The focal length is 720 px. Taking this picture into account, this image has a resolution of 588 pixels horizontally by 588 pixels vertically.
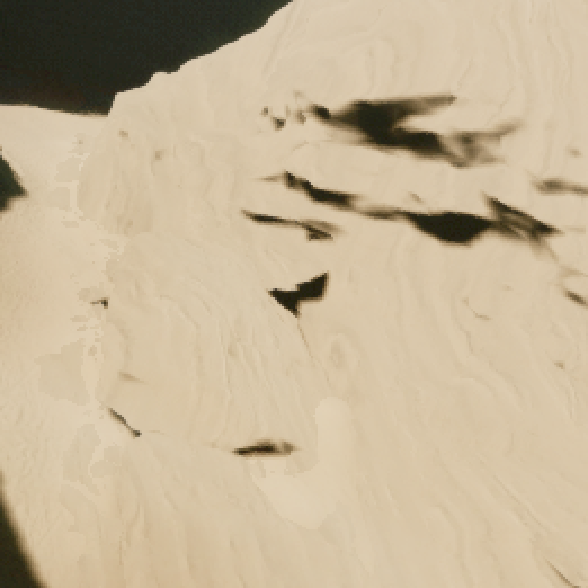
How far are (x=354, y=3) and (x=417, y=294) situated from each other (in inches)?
627

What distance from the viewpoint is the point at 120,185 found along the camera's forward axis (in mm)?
42716

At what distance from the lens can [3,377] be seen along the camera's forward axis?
3066 cm

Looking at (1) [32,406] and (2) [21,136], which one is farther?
(2) [21,136]

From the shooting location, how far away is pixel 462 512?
95.2ft

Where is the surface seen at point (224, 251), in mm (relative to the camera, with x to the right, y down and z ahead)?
(-3739, -2212, 37753)

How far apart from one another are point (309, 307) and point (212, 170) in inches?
406

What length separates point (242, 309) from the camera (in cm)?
3313

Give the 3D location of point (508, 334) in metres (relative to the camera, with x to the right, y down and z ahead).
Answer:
(10.11, 1.97, 34.82)

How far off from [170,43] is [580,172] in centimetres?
4797

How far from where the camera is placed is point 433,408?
32480mm

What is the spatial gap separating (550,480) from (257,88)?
27.2 m

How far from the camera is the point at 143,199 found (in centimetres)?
4179

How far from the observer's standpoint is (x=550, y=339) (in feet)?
112

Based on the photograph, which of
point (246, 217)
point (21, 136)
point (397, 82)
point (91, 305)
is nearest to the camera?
point (397, 82)

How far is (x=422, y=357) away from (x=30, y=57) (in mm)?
50329

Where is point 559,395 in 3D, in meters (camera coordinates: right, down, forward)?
(11.82, 4.57, 32.73)

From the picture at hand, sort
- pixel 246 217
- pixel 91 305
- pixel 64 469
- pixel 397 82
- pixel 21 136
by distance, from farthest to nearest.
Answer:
pixel 21 136 > pixel 246 217 > pixel 91 305 > pixel 397 82 > pixel 64 469

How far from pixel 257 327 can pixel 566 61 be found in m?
18.9

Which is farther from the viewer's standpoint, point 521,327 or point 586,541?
point 521,327

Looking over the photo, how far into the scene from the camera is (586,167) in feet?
111

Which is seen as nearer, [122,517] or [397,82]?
[122,517]

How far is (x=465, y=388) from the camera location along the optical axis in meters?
32.7
